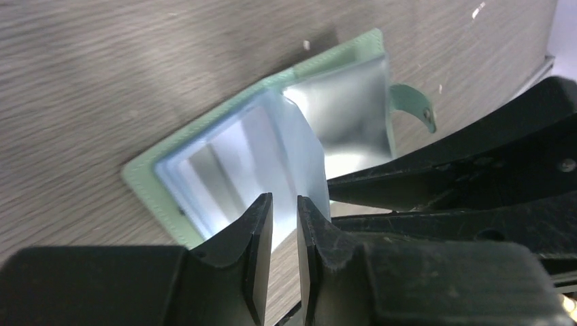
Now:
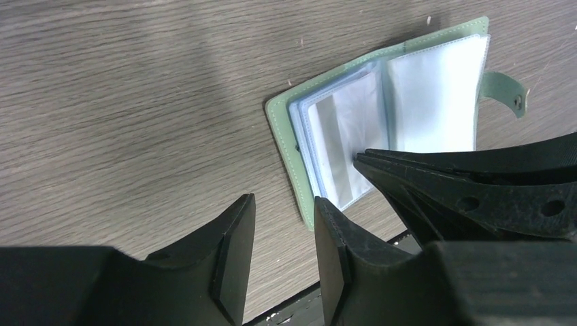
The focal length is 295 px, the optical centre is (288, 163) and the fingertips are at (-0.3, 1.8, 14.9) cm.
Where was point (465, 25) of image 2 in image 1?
[358, 40]
